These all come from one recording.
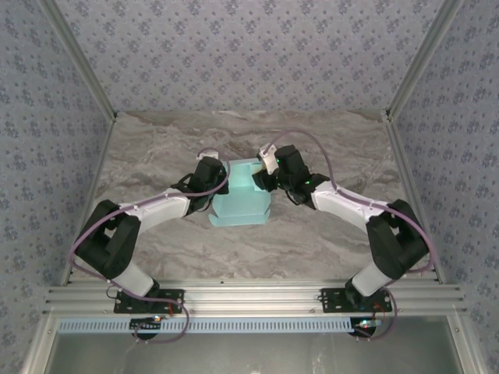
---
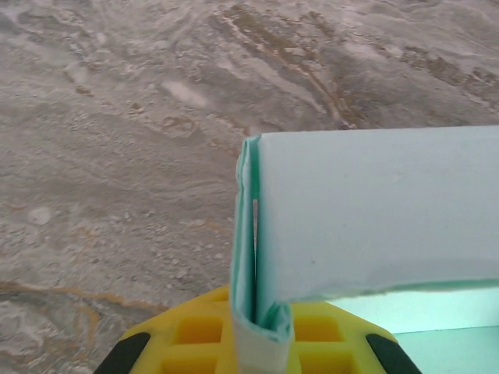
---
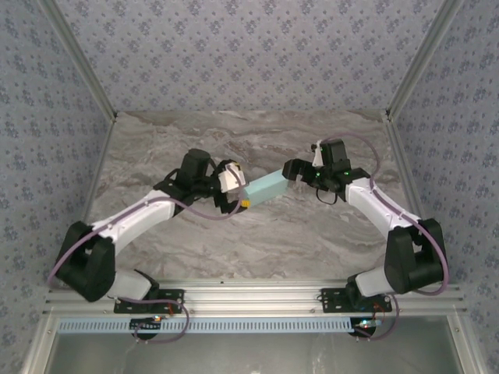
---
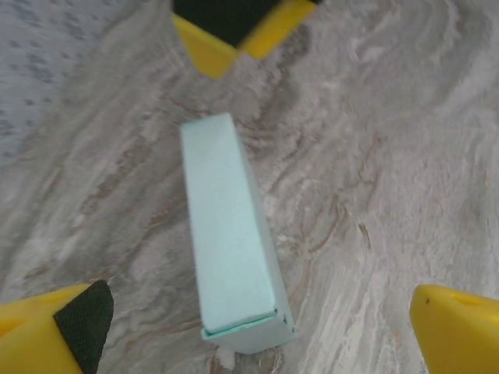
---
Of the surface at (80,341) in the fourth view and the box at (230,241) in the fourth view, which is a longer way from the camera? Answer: the box at (230,241) in the fourth view
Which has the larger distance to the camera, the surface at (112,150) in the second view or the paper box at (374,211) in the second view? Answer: the surface at (112,150) in the second view
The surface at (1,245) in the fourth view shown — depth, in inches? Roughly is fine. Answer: 14 inches
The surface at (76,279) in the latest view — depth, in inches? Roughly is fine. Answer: 12 inches
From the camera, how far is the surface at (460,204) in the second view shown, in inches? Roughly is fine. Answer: 3 inches
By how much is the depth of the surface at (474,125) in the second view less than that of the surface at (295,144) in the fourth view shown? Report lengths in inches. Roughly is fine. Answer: 3 inches
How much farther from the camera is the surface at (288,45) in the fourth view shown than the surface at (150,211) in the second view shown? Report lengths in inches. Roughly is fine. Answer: 10 inches
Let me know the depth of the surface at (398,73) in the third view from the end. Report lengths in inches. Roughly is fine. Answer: 10 inches
